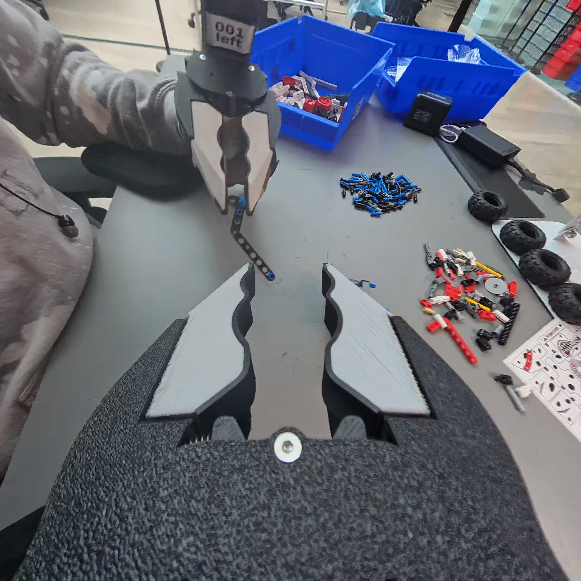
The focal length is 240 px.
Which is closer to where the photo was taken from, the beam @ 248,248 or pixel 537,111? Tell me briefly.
Comparing the beam @ 248,248 with pixel 537,111, the nearer to the camera is the beam @ 248,248.
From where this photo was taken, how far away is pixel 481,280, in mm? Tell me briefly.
From where the picture was taken, pixel 481,280 is about 322 mm away.
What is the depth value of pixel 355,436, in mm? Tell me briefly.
Looking through the camera, pixel 355,436 is about 57 mm away.
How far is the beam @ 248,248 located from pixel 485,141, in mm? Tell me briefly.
Going straight from the beam @ 248,248 to pixel 485,141 covers 564 mm.
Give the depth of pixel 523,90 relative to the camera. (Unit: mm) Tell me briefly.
The camera is separated from pixel 523,90 by 2983 mm.
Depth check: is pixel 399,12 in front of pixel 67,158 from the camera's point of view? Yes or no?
No.
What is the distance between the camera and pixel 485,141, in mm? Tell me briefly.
The distance between the lens and pixel 485,141 is 490 mm.
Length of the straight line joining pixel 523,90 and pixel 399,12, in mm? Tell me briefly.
Between pixel 523,90 and pixel 399,12, the distance is 1927 mm.
